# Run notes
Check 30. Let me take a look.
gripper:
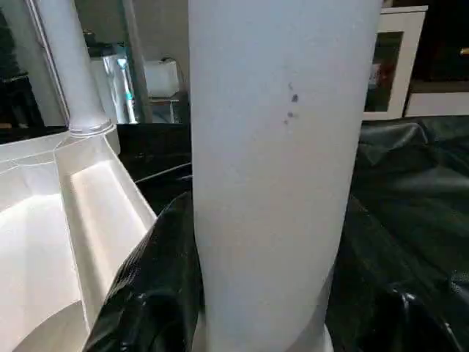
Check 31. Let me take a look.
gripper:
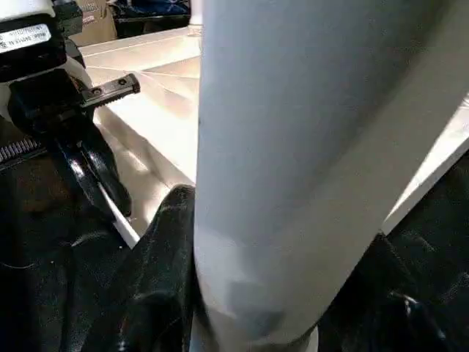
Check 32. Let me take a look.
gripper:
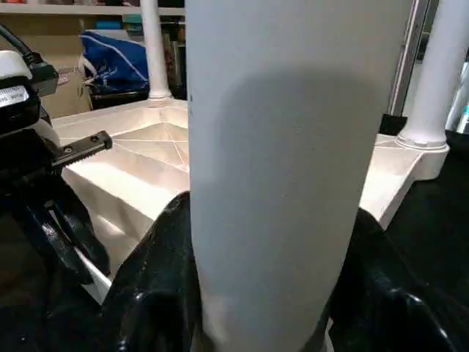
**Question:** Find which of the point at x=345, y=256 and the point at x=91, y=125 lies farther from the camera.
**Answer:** point at x=91, y=125

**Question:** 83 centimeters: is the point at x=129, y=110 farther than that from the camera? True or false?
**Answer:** False.

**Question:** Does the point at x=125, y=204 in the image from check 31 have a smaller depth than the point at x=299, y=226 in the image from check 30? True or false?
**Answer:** False.

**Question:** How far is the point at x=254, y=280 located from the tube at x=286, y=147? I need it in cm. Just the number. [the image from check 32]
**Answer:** 3.1

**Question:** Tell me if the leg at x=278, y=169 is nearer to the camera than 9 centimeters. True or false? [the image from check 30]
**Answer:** True.

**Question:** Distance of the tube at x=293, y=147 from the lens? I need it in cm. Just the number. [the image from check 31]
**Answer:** 4.9

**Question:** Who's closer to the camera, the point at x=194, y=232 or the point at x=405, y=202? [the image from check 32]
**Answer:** point at x=194, y=232

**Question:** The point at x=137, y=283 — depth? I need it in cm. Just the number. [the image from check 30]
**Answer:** 6.1

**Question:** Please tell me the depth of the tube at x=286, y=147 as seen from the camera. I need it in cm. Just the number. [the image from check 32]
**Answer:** 5.1

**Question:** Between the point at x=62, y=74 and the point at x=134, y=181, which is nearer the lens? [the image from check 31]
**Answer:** point at x=62, y=74

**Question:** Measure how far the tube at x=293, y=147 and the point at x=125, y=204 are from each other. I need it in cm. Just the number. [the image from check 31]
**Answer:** 18.6

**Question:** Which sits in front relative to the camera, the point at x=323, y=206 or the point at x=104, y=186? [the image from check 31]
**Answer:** point at x=323, y=206

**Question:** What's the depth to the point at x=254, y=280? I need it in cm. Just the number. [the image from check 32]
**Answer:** 6.3

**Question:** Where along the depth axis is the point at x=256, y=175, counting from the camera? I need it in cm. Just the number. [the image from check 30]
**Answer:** 6.4

